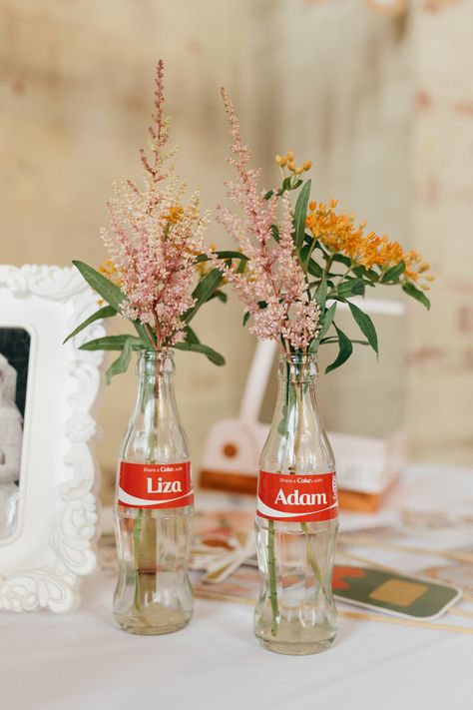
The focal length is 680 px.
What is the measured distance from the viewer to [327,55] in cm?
174

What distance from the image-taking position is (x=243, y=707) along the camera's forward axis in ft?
1.78

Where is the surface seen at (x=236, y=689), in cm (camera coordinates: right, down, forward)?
(0, 28, 57)

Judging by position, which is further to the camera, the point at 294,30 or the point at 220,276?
the point at 294,30

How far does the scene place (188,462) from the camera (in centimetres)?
69

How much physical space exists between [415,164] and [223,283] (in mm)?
1229

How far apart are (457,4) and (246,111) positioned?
62 cm

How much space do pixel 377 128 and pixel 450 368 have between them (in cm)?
67

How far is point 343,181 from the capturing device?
5.66ft

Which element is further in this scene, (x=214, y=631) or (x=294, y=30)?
(x=294, y=30)

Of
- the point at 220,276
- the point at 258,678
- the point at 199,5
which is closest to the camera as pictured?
the point at 258,678

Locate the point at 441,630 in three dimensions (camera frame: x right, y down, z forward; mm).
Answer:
(209, 281, 697)

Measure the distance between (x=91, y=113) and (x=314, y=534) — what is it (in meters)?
1.00

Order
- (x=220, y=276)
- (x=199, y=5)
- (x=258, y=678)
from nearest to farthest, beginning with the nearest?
1. (x=258, y=678)
2. (x=220, y=276)
3. (x=199, y=5)

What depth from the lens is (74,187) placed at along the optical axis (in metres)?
1.30

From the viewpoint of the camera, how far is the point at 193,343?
731mm

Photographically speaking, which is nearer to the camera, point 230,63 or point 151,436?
point 151,436

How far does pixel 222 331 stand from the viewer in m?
1.65

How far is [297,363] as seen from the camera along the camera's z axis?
2.12 ft

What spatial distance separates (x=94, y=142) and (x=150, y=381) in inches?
31.5

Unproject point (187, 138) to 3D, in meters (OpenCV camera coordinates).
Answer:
(-0.11, -0.49, 1.54)

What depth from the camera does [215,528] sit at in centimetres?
107

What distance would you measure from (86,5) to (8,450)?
0.97 metres
